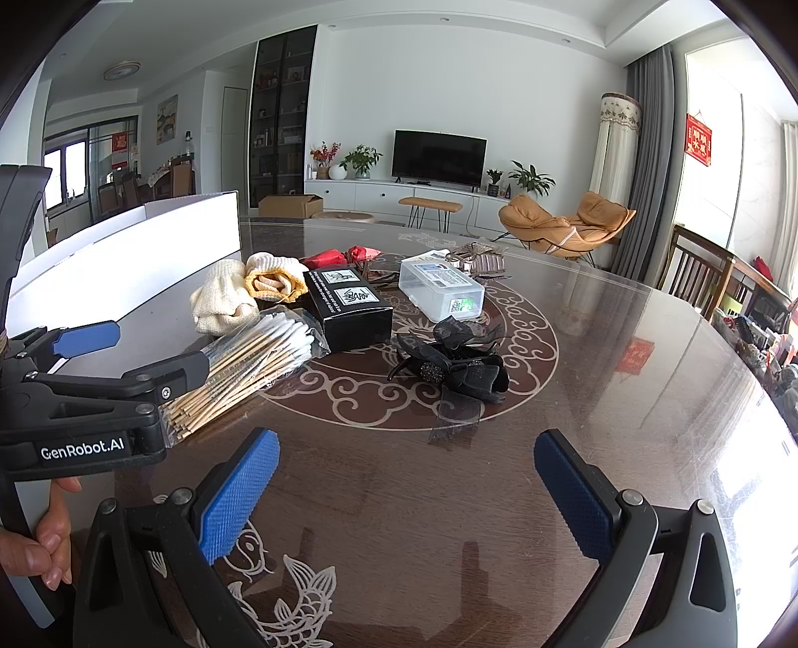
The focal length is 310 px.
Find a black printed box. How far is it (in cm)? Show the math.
Location: (355, 318)
Opposite edges: (315, 314), (381, 298)
Size in the image = sqrt((381 - 315)^2 + (314 - 298)^2) = 68 px
Actual size: about 5.6 cm
Distance = focal length * actual size / size in the image = 310 * 5.6 / 68 = 25.5 cm
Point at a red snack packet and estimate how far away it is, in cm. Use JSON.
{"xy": [333, 255], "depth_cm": 36.1}
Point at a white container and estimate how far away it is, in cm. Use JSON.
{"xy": [436, 286], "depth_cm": 29.0}
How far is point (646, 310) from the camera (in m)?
0.410
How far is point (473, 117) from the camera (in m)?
2.326
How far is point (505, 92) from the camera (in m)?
2.112
